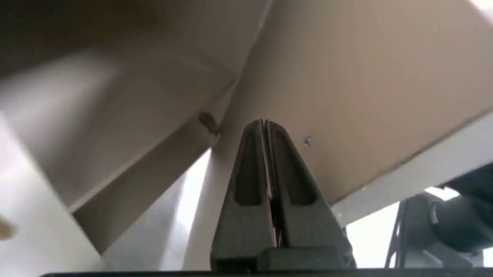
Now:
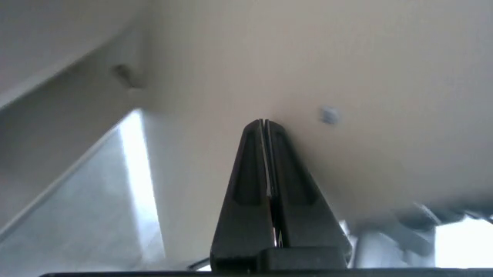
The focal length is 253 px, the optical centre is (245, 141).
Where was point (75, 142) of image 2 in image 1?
[164, 176]
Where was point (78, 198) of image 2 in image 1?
[152, 225]
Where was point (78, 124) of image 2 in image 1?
[167, 160]
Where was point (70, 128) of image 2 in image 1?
[160, 164]
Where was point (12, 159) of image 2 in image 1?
[119, 187]
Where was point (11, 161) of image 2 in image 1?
[118, 189]
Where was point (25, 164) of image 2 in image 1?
[127, 191]
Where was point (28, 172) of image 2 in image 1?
[129, 199]
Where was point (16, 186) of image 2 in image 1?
[121, 210]
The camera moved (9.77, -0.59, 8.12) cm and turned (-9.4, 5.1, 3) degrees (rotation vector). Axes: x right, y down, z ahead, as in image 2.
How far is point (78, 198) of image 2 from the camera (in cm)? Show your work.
Same point in image 1: (152, 225)
Lens distortion: small
Corrected for the turn = (152, 225) rotated by (9.4, -5.1, -3) degrees = (134, 188)
Parallax in x = 134 - 78 = 56 px
Pixels from centre = 134 - 245 = -111 px
Depth = (focal length · move right - pixels from centre · move ahead) / parallax = (253 · 9.77 - (-111) · 8.12) / 56 = (2471.81 - (-901.32)) / 56 = 3373.13 / 56 = 60.2 cm
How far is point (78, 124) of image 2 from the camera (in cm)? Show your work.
Same point in image 1: (167, 160)
Lens distortion: small
Corrected for the turn = (167, 160) rotated by (9.4, -5.1, -3) degrees = (142, 123)
Parallax in x = 142 - 78 = 64 px
Pixels from centre = 142 - 245 = -103 px
Depth = (focal length · move right - pixels from centre · move ahead) / parallax = (253 · 9.77 - (-103) · 8.12) / 64 = (2471.81 - (-836.36)) / 64 = 3308.17 / 64 = 51.7 cm
